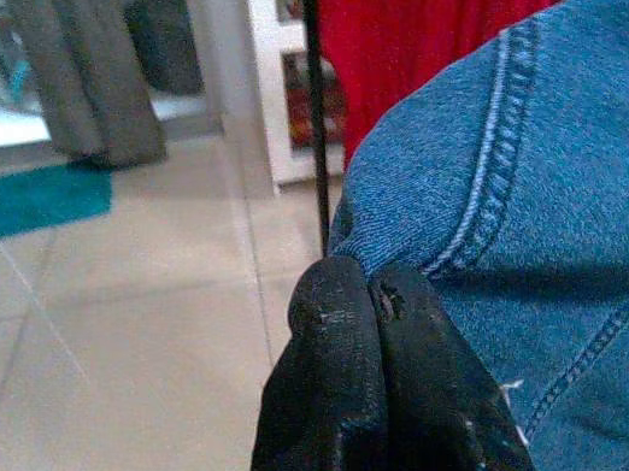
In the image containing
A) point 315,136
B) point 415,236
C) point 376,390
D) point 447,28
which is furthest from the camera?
point 315,136

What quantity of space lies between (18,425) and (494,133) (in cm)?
105.0

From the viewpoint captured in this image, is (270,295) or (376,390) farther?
(270,295)

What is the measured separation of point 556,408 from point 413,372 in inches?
3.56

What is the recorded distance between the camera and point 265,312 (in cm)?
106.5

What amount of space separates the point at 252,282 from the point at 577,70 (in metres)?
1.045

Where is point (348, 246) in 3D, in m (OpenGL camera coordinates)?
(0.007, -0.002, -0.105)

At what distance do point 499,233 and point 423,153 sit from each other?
25 millimetres

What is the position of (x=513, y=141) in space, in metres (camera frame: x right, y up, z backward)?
(0.045, 0.021, -0.110)

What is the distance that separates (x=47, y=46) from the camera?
1165 millimetres

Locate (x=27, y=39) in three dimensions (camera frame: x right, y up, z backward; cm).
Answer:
(-66.7, 45.6, -115.6)

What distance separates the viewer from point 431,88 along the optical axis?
0.126m

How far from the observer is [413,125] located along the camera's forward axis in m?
0.121

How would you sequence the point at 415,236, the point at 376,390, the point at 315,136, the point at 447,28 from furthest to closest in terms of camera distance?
1. the point at 315,136
2. the point at 447,28
3. the point at 415,236
4. the point at 376,390

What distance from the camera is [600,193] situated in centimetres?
11.1

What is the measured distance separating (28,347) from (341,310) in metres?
1.137

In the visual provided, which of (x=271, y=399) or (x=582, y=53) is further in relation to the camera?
(x=582, y=53)

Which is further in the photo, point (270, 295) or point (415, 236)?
point (270, 295)

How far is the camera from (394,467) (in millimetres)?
61

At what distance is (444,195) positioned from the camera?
10.6 centimetres

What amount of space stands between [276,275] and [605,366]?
1.030 m

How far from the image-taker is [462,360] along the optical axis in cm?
6.4

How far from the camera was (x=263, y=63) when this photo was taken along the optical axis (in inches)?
44.34
